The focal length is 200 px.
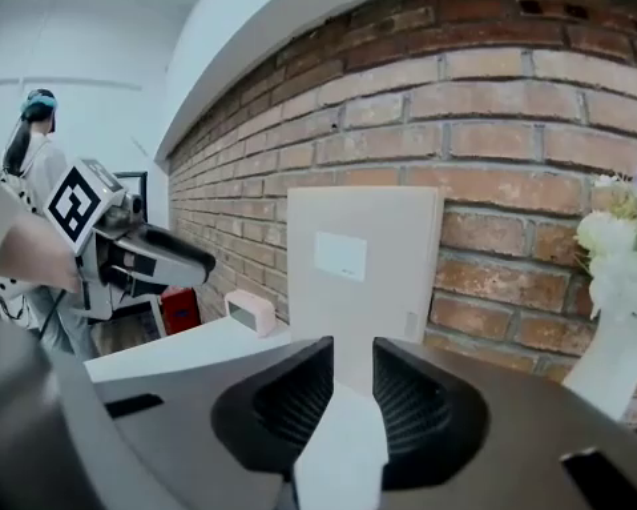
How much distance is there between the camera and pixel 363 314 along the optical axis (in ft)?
0.889

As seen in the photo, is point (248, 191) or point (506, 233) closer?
point (506, 233)

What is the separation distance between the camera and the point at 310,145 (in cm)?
38.2

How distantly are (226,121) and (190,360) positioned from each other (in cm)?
76.9

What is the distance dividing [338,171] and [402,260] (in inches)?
8.26

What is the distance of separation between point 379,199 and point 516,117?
0.212m

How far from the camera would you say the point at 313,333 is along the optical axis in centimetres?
35.5

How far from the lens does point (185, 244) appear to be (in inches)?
10.33

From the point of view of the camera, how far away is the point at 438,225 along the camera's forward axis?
203mm

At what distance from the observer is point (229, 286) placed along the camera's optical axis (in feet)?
2.544

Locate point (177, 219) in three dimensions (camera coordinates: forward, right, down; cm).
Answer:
(142.5, -109.3, -25.8)

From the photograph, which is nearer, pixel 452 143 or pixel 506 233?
pixel 506 233

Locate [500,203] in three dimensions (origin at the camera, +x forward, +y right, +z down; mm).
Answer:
(181, 220, -62)

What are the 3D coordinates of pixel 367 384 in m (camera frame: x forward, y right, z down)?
(0.289, 0.072, 0.208)

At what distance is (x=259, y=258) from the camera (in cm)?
56.8

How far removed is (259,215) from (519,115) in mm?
571

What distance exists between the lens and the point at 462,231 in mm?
220

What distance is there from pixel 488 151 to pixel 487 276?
0.163 m

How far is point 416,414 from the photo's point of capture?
0.074 meters

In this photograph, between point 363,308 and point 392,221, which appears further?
point 363,308

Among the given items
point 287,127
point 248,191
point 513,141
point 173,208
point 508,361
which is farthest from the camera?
point 173,208

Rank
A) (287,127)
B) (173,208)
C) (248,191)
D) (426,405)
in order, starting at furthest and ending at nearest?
(173,208)
(248,191)
(287,127)
(426,405)

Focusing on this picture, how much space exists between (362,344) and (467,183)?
269 millimetres
